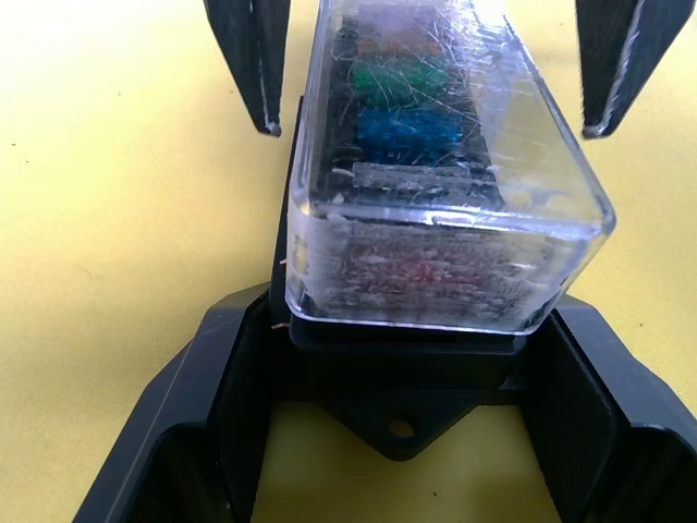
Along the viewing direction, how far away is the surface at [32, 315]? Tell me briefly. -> Close to 9.9 centimeters.
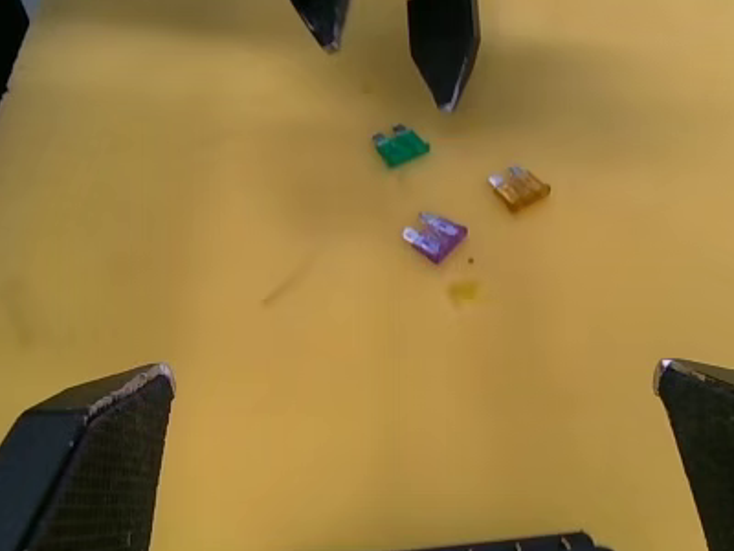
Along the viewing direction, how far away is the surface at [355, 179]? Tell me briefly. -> Close to 27.5 centimeters.
